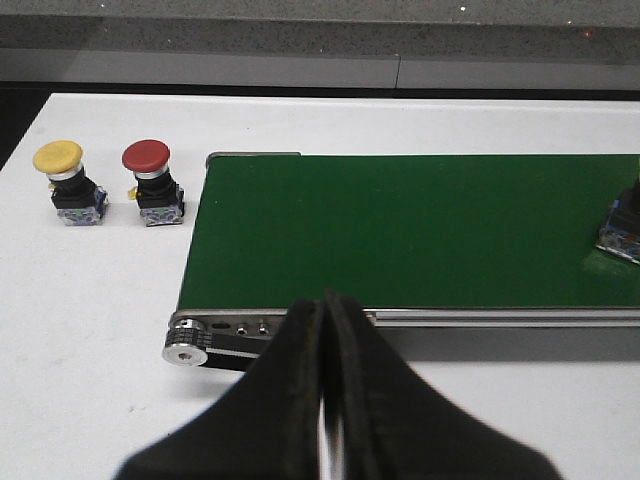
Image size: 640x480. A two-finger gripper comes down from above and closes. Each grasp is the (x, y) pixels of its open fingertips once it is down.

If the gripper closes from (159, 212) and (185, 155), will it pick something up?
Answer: Yes

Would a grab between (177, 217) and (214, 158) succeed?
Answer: No

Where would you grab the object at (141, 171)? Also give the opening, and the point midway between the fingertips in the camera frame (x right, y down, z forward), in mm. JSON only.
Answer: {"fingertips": [[119, 190], [188, 170]], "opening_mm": 59, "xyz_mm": [-145, -34, 431]}

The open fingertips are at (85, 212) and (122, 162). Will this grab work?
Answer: No

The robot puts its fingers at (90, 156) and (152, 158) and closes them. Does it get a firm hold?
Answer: No

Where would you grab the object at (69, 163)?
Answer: [[36, 180], [102, 182]]

